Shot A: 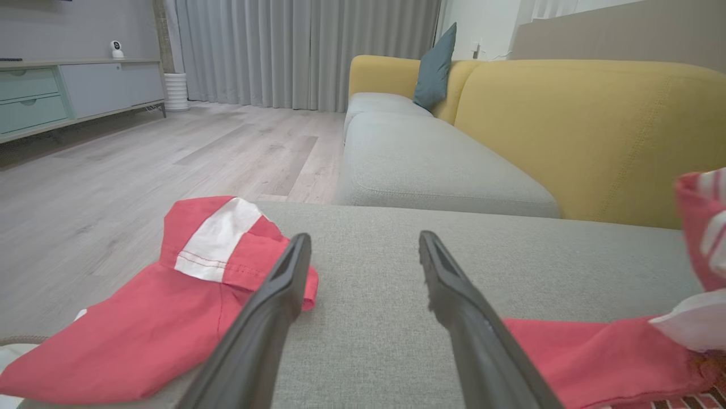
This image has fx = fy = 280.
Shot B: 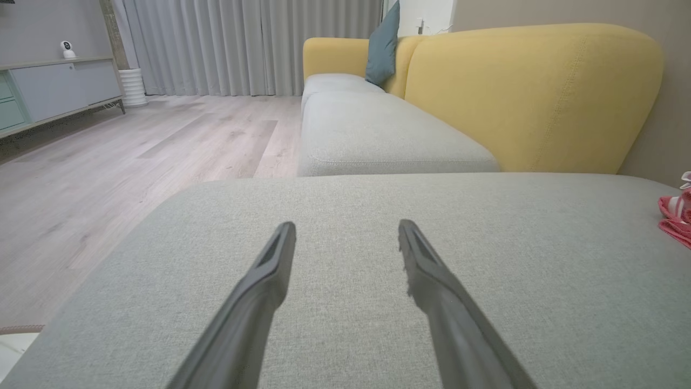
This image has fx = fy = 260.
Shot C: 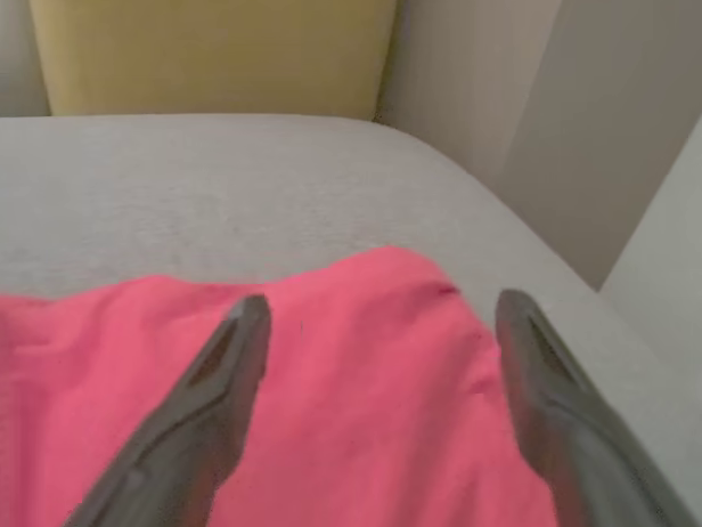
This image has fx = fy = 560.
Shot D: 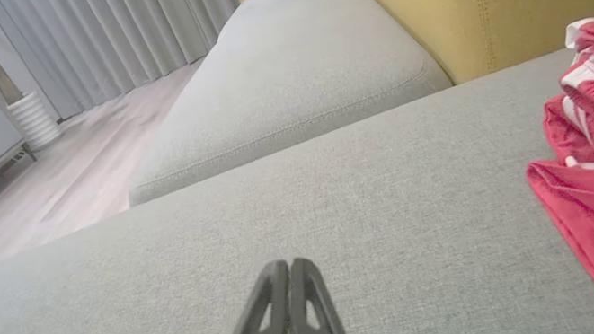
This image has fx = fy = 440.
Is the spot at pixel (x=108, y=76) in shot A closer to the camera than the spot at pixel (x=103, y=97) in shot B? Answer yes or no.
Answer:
Yes
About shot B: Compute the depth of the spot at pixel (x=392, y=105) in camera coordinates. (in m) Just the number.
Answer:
1.16
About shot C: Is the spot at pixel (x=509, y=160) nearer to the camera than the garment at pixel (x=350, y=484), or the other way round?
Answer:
garment at pixel (x=350, y=484)
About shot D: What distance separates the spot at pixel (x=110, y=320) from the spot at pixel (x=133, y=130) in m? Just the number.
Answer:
2.47
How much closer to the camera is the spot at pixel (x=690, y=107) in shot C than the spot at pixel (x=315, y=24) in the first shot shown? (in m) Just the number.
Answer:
2.65
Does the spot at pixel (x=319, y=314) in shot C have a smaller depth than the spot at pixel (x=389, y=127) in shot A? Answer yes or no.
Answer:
Yes
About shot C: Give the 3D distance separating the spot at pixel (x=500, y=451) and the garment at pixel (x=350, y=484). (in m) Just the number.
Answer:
0.06
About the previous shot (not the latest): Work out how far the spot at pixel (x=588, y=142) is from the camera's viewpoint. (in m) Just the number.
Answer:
0.50
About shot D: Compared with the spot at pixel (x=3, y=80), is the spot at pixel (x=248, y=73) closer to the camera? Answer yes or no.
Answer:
Yes
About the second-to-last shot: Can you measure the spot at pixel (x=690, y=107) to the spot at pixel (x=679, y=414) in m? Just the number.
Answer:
0.41
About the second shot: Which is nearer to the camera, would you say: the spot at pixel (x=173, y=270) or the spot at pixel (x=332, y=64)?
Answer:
spot at pixel (x=173, y=270)
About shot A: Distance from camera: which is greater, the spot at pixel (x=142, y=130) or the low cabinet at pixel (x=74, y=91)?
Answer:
spot at pixel (x=142, y=130)
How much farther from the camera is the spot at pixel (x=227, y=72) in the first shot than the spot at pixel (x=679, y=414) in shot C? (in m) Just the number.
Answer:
3.14
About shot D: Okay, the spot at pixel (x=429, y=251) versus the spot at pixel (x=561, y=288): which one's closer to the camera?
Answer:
spot at pixel (x=561, y=288)
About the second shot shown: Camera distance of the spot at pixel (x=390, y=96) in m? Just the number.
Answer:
1.48
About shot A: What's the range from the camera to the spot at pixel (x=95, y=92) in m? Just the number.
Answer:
1.78
